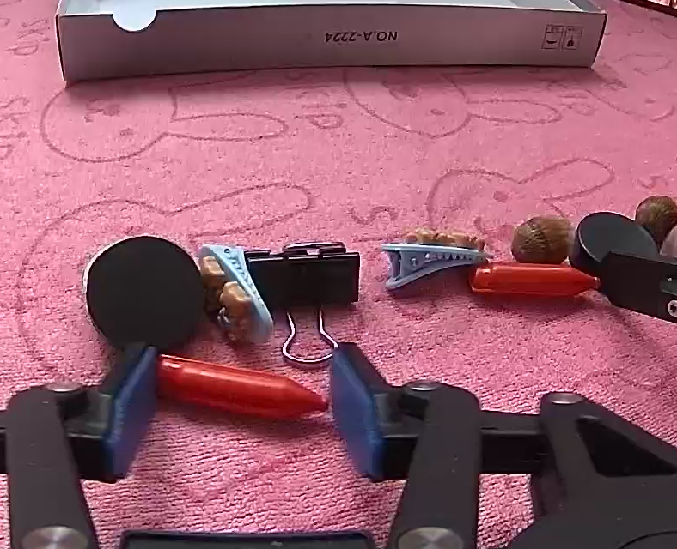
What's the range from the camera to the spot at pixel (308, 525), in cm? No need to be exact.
15 centimeters
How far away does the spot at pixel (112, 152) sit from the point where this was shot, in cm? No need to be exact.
25 centimeters
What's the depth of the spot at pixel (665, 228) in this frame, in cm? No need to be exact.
23 centimeters
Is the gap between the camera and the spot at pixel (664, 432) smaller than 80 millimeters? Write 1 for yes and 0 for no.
0
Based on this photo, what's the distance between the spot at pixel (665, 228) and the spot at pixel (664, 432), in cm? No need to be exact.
9 centimeters
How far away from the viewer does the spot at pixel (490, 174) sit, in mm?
261 millimeters
